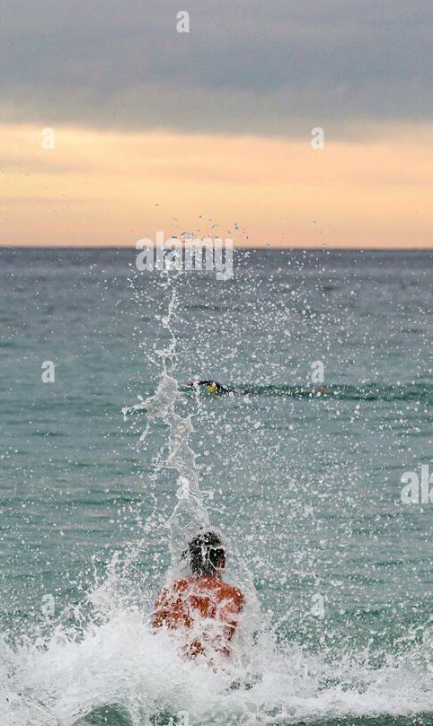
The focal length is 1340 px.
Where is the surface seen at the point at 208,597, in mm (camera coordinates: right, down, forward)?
(-72, 2170, 12505)

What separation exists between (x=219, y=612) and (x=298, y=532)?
8.37 m

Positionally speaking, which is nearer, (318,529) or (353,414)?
(318,529)

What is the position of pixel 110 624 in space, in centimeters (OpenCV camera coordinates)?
(-110, 269, 1387)

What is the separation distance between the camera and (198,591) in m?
12.5

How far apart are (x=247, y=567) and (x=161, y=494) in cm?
525

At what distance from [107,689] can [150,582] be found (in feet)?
16.7

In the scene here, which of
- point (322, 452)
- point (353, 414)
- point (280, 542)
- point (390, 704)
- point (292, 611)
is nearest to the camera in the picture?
point (390, 704)

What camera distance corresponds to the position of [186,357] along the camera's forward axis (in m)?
54.2

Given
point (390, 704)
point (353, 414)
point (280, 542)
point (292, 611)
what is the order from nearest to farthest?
point (390, 704), point (292, 611), point (280, 542), point (353, 414)

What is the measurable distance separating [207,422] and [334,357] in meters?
19.9

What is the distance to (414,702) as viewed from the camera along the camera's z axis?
41.6 feet

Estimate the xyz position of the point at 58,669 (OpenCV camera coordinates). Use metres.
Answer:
(-1.55, 3.00, 13.24)

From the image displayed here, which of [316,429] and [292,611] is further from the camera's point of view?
[316,429]

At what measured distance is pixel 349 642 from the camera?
15.0 m

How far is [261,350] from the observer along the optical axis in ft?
208

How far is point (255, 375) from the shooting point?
157 ft

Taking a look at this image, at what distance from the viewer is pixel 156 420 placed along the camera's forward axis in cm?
3694

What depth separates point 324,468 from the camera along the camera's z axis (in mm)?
26411

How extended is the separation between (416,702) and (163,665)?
239 cm

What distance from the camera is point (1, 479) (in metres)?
25.0

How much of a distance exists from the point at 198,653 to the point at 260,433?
19.7m

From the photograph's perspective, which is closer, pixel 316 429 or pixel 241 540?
pixel 241 540
